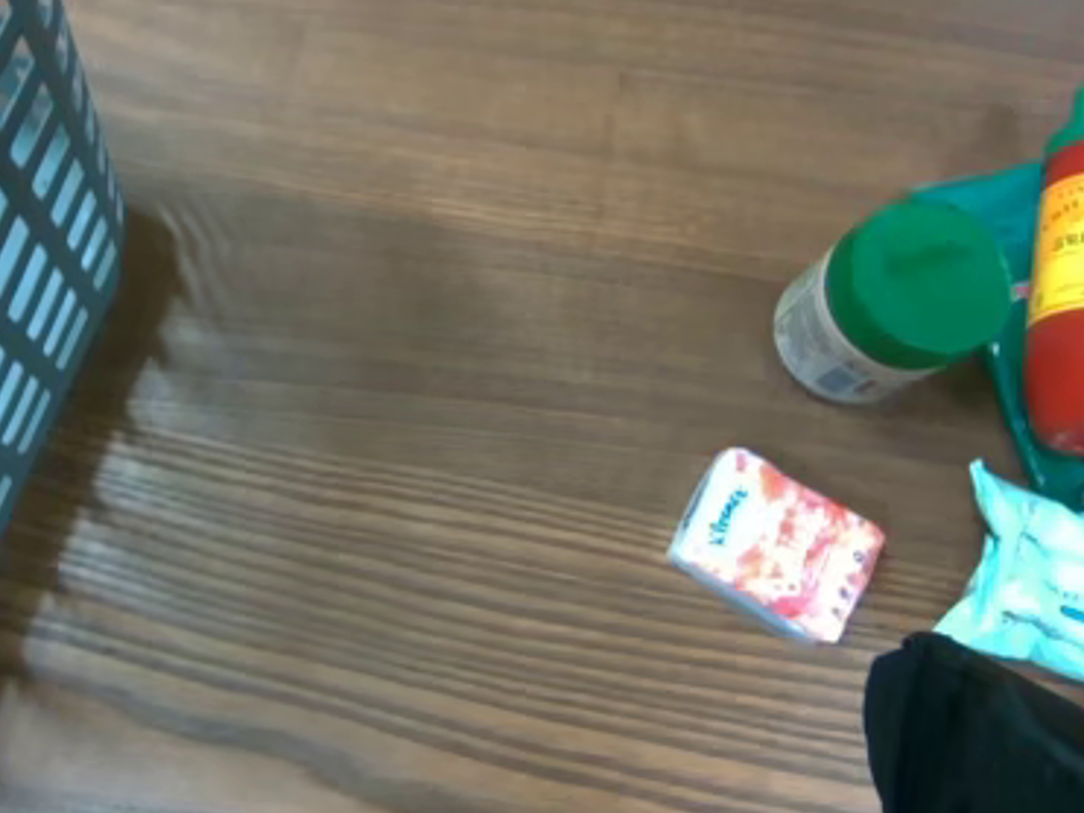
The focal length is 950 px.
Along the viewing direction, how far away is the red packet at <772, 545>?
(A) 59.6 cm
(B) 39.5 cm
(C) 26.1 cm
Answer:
B
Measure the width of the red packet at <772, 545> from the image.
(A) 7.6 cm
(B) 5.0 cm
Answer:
A
